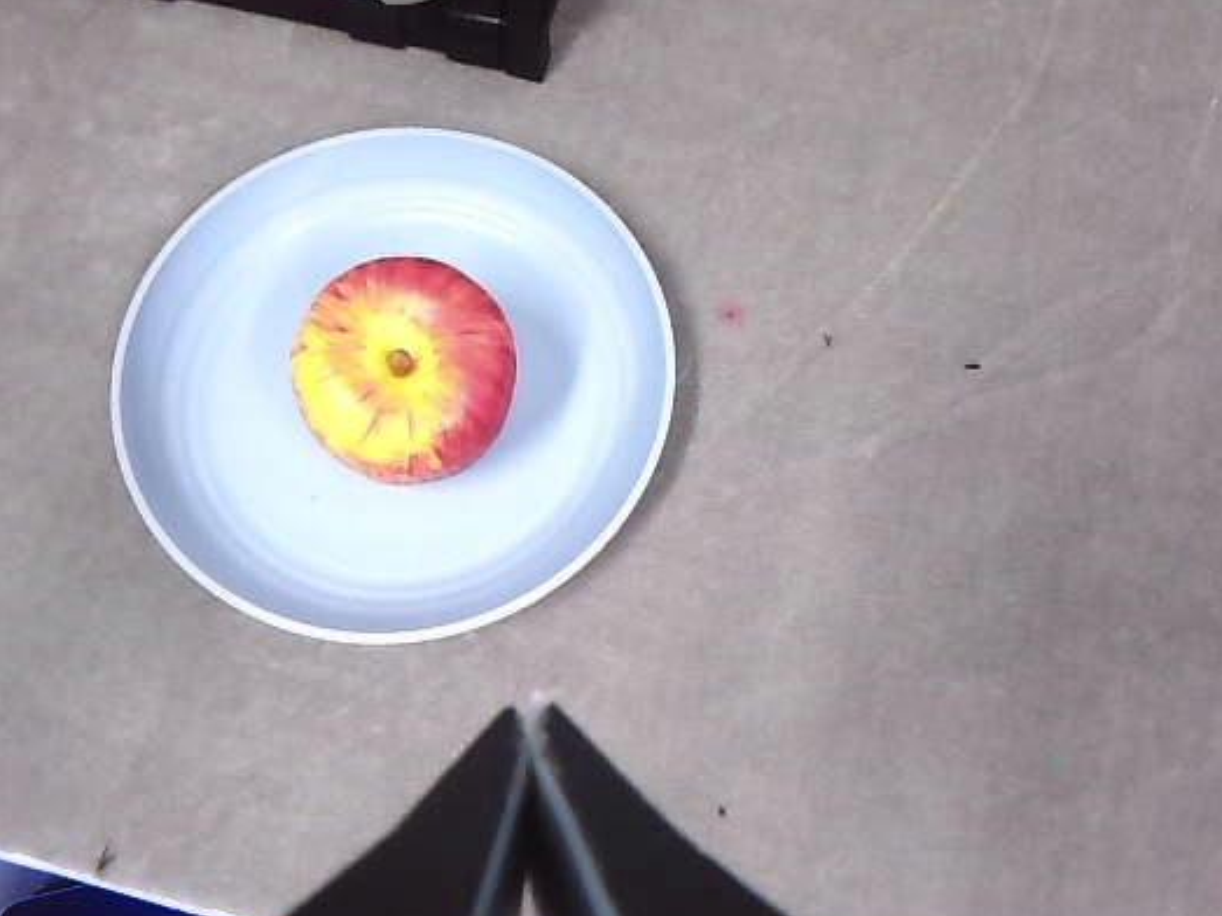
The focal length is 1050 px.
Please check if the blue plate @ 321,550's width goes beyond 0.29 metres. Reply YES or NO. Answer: NO
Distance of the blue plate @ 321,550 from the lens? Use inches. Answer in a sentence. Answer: The distance from the camera to the blue plate @ 321,550 is 15.0 inches.
